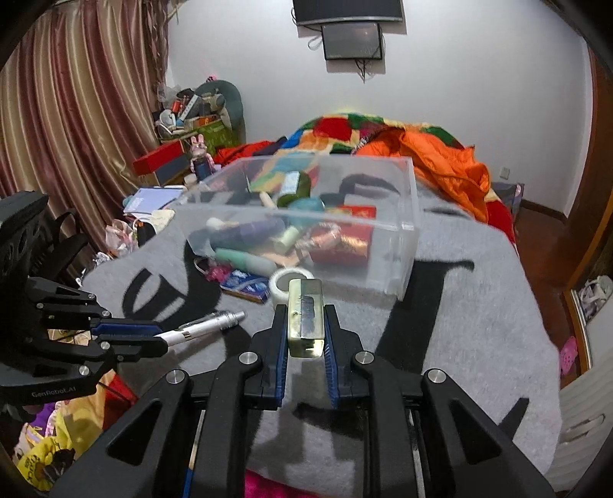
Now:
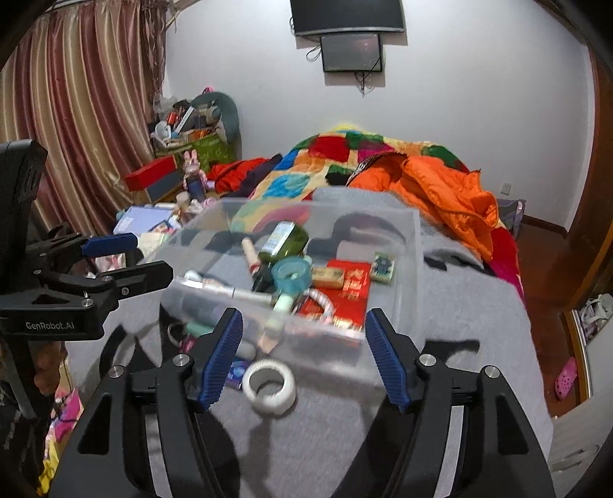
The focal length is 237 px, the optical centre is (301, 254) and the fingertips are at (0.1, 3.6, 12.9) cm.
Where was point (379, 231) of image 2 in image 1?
[380, 187]
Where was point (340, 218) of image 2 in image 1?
[345, 178]
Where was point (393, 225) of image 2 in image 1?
[393, 185]
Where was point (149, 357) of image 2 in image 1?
[176, 287]
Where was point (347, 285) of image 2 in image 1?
[355, 221]
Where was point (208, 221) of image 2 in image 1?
[226, 178]
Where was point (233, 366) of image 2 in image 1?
[254, 282]
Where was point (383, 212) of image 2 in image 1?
[382, 168]
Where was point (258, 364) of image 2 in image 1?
[283, 271]
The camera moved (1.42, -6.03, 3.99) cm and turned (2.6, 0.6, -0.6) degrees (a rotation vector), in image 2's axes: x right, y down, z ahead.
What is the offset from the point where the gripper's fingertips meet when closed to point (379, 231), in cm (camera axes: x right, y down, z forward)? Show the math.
In image 1: (380, 187)
Lens distortion: too large to triangulate
Depth by eye ≈ 25.3 cm
Right of the camera ≈ 8.6 cm
Down from the camera ≈ -2.6 cm
Offset = (right, down, depth) - fingertips = (8.6, -2.6, 25.3) - (0.1, 3.6, 12.9) = (8.5, -6.2, 12.4) cm
Between the fingers? no
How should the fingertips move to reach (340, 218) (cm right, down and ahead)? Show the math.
In image 1: (345, 178)
Lens distortion: too large to triangulate
Depth by eye ≈ 26.2 cm
Right of the camera = (x - centre x) · depth / focal length = (340 - 301) · 26.2 / 237 = 4.3 cm
Down from the camera = (y - centre y) · depth / focal length = (218 - 254) · 26.2 / 237 = -4.0 cm
Offset = (right, down, depth) - fingertips = (4.3, -4.0, 26.2) - (0.1, 3.6, 12.9) = (4.2, -7.6, 13.3) cm
Between the fingers? no
